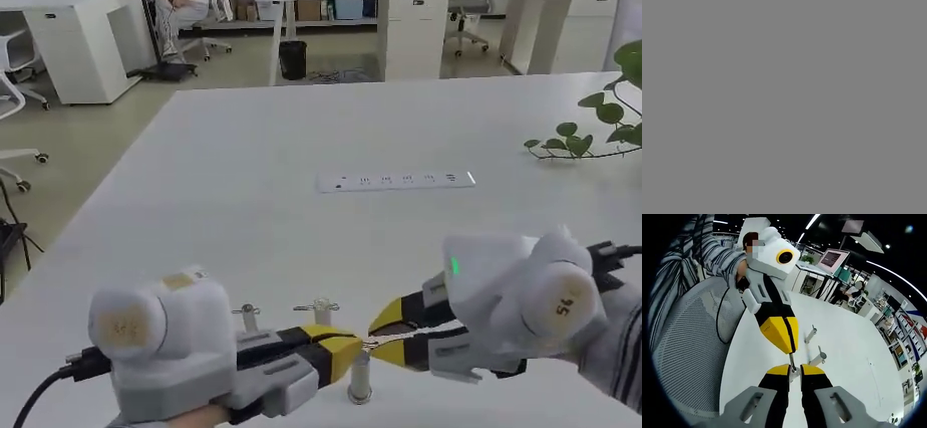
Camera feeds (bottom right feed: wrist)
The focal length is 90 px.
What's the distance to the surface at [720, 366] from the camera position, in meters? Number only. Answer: 0.183
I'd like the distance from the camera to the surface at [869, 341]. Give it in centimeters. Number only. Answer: 44.8
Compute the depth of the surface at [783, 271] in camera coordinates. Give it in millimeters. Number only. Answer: 144
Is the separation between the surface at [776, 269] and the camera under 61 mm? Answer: no
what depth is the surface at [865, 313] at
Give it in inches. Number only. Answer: 97.4
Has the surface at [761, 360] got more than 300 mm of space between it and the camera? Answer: no
